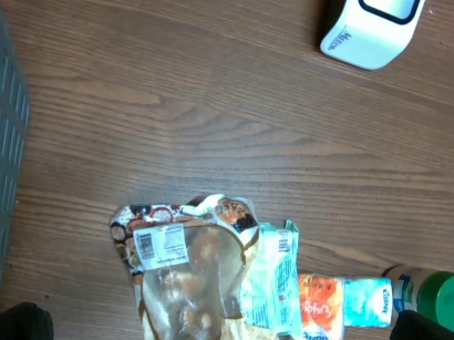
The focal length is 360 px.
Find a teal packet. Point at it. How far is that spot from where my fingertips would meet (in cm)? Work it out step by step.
Where the fingertips would meet: at (214, 325), depth: about 9.5 cm
Teal packet: at (368, 291), depth: about 40.1 cm
Ahead = object depth - fingertip depth = 40.1 - 9.5 = 30.6 cm
Right of the fingertips: about 16.8 cm
Down from the fingertips: about 7.1 cm
Total distance = sqrt(ahead^2 + right^2 + down^2) = sqrt(30.6^2 + 16.8^2 + 7.1^2) = 35.6 cm
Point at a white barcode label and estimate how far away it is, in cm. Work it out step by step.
Position in the image: (162, 248)
Opposite edges: (158, 228), (163, 266)
Size in pixels = sqrt((163 - 158)^2 + (266 - 228)^2) = 38 px
Actual size: about 3.6 cm
Distance from the camera = focal length * actual size / size in pixels = 360 * 3.6 / 38 = 34.1 cm
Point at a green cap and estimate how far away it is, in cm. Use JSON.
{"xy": [452, 295], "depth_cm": 35.9}
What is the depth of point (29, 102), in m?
0.350
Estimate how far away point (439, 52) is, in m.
0.485
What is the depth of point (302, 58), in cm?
43.1
